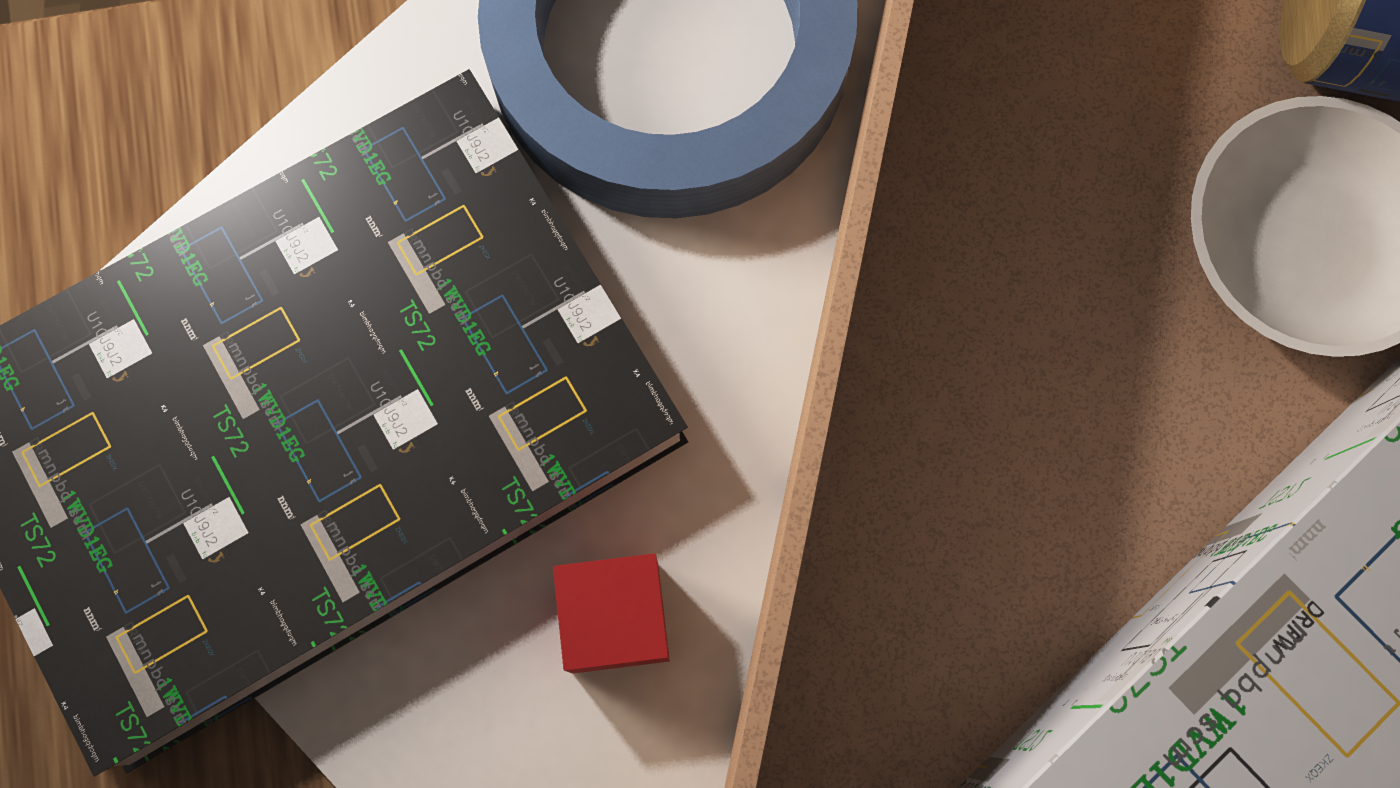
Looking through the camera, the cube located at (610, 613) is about 15.2 in away.
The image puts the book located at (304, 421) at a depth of 15.8 in.
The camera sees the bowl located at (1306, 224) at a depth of 16.9 in.
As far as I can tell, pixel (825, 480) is 16.4 in from the camera.
